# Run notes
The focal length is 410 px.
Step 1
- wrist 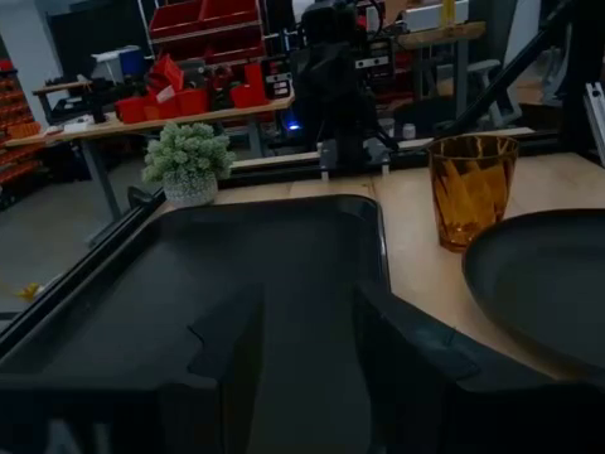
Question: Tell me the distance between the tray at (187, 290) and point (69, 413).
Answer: About 44.0 cm

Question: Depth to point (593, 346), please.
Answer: About 31.1 cm

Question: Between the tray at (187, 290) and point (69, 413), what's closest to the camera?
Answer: Point (69, 413)

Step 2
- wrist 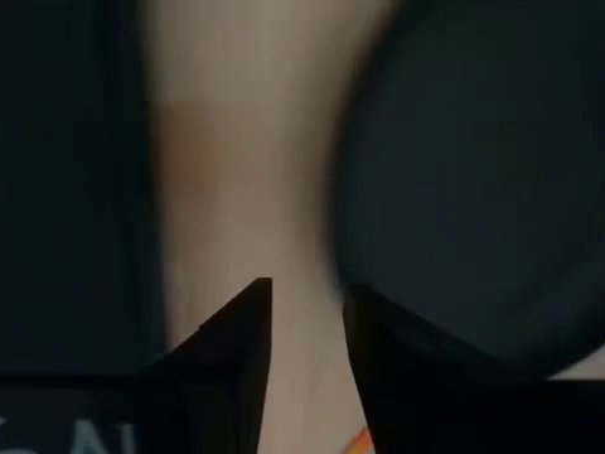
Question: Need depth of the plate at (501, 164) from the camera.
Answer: About 22.2 cm

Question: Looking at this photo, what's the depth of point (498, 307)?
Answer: About 25.6 cm

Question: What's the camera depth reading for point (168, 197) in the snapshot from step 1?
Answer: About 66.8 cm

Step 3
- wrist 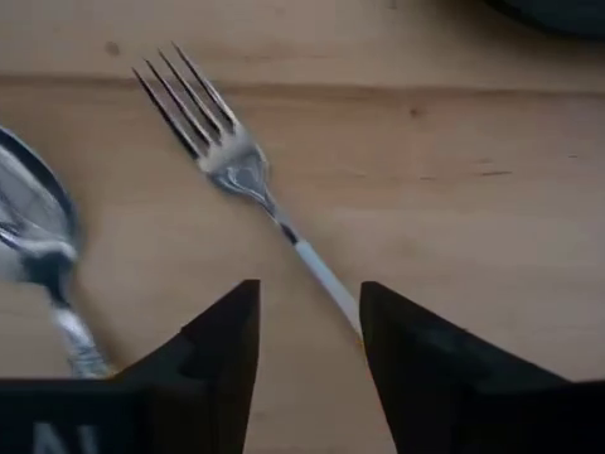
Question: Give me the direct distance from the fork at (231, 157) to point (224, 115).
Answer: About 1.5 cm

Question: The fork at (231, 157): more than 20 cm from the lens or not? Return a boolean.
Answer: False

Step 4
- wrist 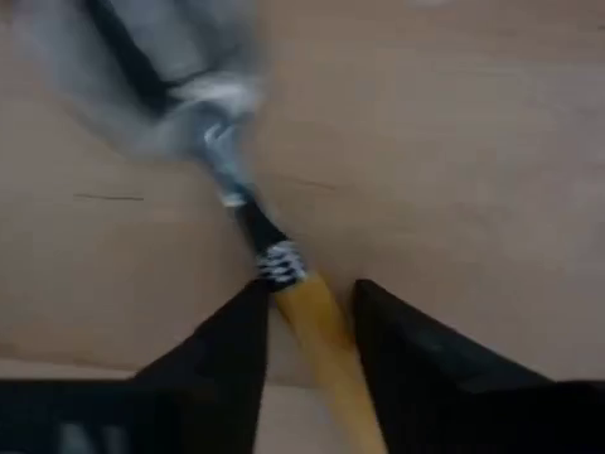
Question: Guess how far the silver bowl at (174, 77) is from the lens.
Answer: About 9.0 cm

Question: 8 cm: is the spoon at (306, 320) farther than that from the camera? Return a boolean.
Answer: True

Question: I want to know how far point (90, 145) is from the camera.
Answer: About 9.4 cm

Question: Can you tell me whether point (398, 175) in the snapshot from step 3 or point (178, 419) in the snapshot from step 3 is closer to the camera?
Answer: Point (178, 419) in the snapshot from step 3

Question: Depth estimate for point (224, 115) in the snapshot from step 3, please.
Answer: About 14.4 cm

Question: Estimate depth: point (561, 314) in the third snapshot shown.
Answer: About 15.0 cm

